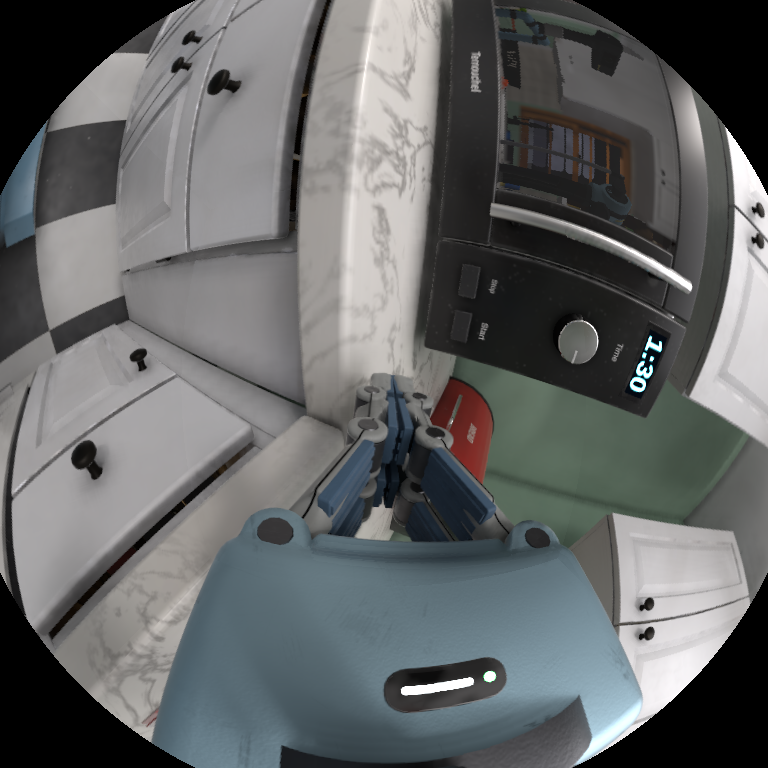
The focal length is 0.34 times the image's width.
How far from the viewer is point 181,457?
5.99 inches

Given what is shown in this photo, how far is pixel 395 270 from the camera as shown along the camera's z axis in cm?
18.0

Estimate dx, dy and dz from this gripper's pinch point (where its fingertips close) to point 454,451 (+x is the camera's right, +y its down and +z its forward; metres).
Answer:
(0.143, 0.116, 0.355)

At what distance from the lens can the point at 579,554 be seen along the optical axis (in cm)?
42.9

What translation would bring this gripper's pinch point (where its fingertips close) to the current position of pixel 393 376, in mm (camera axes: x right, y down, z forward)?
(4, -27, 5)

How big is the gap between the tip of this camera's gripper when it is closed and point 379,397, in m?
0.03

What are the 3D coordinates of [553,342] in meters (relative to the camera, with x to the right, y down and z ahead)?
(0.156, -0.038, 0.201)

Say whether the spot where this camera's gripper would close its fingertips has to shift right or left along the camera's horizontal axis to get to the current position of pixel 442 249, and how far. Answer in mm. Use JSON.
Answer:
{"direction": "right", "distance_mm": 52}

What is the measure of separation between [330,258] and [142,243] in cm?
46.7

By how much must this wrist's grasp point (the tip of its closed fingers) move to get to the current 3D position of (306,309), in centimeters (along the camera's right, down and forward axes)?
(-4.9, -6.8, 0.2)

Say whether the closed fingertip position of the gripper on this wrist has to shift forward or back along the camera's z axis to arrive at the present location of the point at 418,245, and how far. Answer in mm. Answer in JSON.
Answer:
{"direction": "forward", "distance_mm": 60}

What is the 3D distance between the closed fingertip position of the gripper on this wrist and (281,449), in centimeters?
7.3

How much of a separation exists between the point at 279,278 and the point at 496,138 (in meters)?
0.23

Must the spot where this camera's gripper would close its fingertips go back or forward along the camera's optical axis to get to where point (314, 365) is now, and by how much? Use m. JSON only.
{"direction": "forward", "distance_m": 0.020}

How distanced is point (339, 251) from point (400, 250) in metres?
0.07

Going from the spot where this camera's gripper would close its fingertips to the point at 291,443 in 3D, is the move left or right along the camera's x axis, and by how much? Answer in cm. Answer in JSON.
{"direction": "left", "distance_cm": 6.4}

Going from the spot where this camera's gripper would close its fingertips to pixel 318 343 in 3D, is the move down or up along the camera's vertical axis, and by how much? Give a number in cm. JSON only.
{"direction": "up", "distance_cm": 4.8}

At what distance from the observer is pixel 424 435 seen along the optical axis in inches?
3.62

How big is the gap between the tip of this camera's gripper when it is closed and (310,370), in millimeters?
65

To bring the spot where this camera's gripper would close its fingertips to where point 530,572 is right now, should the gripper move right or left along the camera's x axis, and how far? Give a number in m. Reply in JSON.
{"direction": "right", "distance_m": 0.029}
